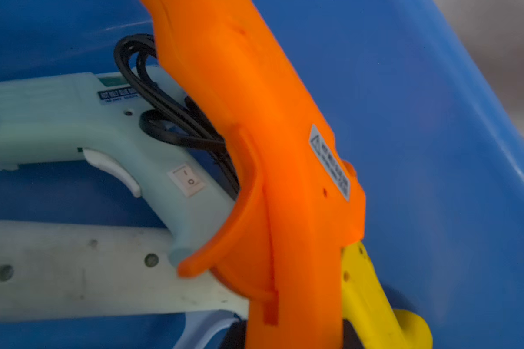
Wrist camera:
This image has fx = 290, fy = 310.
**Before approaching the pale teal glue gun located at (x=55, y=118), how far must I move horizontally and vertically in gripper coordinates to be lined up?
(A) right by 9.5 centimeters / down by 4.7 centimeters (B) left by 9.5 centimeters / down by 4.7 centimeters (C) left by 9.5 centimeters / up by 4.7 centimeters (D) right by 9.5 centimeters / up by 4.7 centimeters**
C

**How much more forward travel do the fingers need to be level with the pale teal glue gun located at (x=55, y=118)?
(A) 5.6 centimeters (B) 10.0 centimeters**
A

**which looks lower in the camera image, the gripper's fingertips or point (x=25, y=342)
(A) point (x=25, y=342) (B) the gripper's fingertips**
A

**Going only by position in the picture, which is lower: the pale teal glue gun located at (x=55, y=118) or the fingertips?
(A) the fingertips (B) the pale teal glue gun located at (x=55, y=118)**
A

